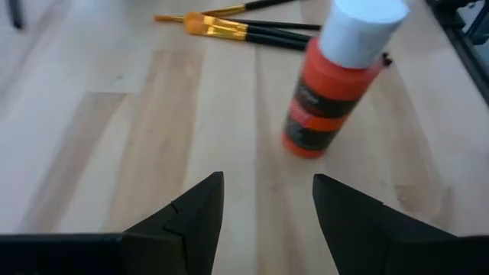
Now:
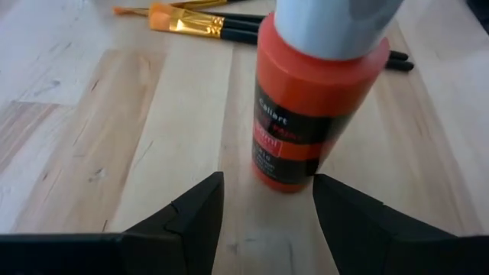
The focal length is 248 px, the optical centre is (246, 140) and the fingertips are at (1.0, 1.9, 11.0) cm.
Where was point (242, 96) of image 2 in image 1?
[266, 86]
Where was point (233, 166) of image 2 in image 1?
[267, 138]
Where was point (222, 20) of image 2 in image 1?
[245, 26]
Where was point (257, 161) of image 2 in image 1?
[288, 132]
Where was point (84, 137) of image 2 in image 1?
[152, 117]
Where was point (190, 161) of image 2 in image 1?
[236, 134]
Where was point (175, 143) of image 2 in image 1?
[222, 121]
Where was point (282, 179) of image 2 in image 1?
[306, 146]
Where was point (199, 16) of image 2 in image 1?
[225, 23]
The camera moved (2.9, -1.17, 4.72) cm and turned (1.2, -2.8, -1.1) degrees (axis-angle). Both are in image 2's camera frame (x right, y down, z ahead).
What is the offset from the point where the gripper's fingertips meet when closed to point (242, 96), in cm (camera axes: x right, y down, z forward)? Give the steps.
Same point in image 1: (266, 86)
Lens distortion: small
Corrected for the turn = (266, 86) rotated by (-1.2, 2.8, 1.1) degrees = (279, 92)
Shift in x = 279 − 242 = 37 px
Pixels from centre = 279 − 246 = 33 px
Depth = (focal length × move right − pixels from centre × move ahead) / shift = (248 × 2.9 − 33 × 4.72) / 37 = (719.2 − 155.76) / 37 = 563.44 / 37 = 15.2 cm
Right of the camera = (x − centre x) × depth / focal length = (242 − 246) × 15.2 / 248 = -0.2 cm
Down from the camera = (y − centre y) × depth / focal length = (96 − 140) × 15.2 / 248 = -2.7 cm
From the fingertips = (right, down, depth) − fingertips = (-0.2, -2.7, 15.2) − (1.0, 1.9, 11.0) = (-1.2, -4.6, 4.2) cm
If I closed now, would that point be between the fingertips? no
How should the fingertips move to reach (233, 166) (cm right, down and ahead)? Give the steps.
Same point in image 1: (267, 138)
Lens distortion: small
Corrected for the turn = (267, 138) rotated by (-1.2, 2.8, 1.1) degrees = (279, 144)
Shift in x = 279 − 233 = 46 px
Pixels from centre = 279 − 246 = 33 px
Depth = (focal length × move right − pixels from centre × move ahead) / shift = (248 × 2.9 − 33 × 4.72) / 46 = (719.2 − 155.76) / 46 = 563.44 / 46 = 12.2 cm
Right of the camera = (x − centre x) × depth / focal length = (233 − 246) × 12.2 / 248 = -0.6 cm
Down from the camera = (y − centre y) × depth / focal length = (166 − 140) × 12.2 / 248 = 1.3 cm
From the fingertips = (right, down, depth) − fingertips = (-0.6, 1.3, 12.2) − (1.0, 1.9, 11.0) = (-1.6, -0.6, 1.2) cm
If I closed now, would that point be between the fingertips? maybe
